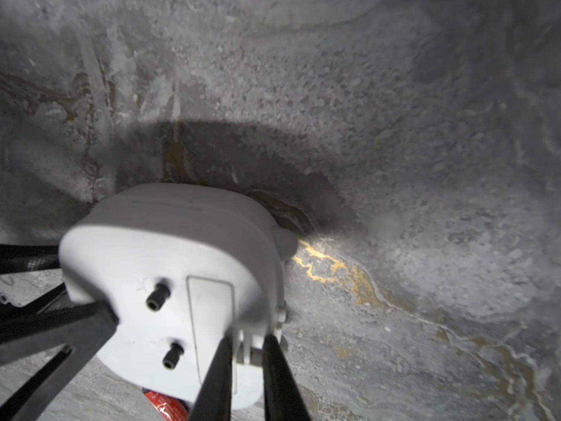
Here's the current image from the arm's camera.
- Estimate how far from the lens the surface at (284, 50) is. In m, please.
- 0.09 meters
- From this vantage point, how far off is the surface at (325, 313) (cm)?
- 13 centimeters
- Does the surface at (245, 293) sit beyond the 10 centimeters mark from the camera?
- no
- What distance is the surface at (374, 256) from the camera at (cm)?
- 11 centimeters
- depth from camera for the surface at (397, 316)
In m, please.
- 0.13 meters
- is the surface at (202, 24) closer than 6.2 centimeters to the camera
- no
